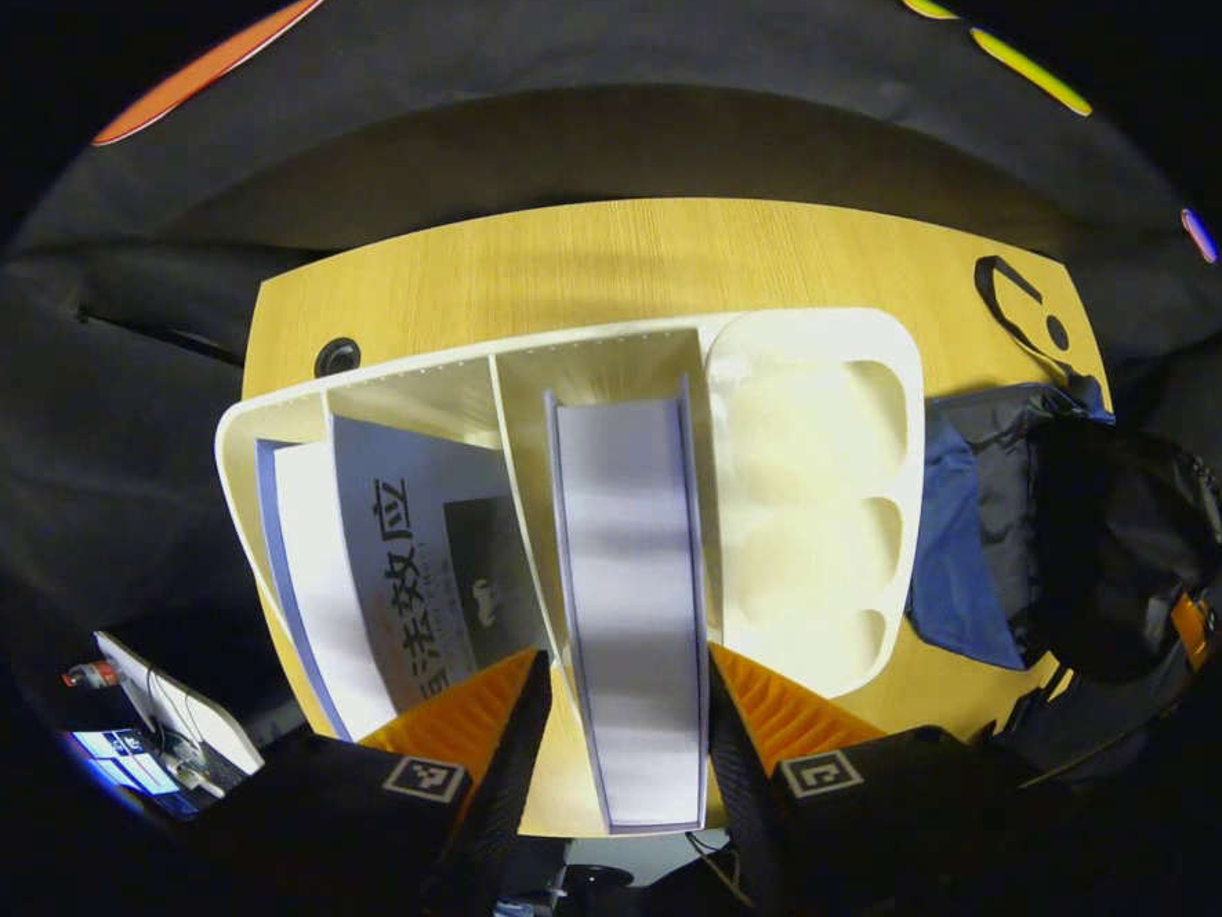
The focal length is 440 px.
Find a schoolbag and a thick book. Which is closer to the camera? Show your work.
Schoolbag: at (961, 548), depth ≈ 31.8 cm
Thick book: at (630, 590), depth ≈ 11.9 cm
Compare the depths: 11.9 < 31.8
Closer to the camera: thick book
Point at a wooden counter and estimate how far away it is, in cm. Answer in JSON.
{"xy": [602, 265], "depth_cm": 31.1}
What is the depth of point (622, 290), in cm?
31.0
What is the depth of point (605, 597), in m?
0.119
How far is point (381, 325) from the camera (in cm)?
30.3
